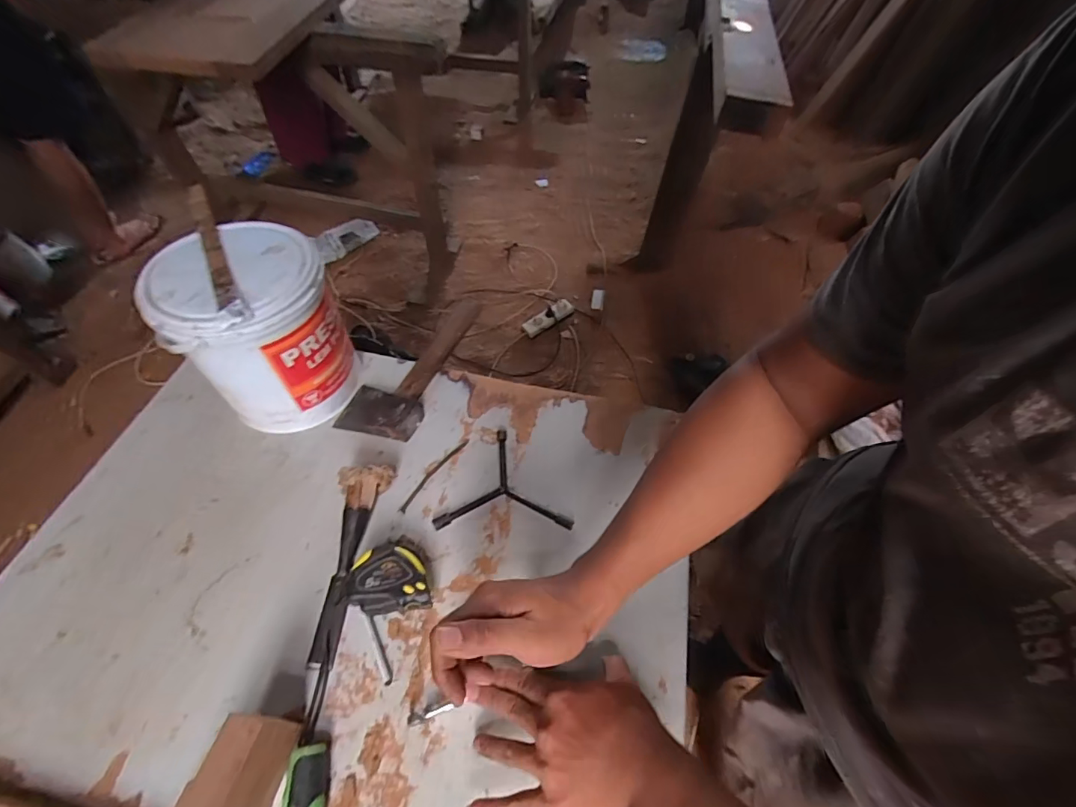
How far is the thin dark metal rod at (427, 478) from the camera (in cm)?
59.5
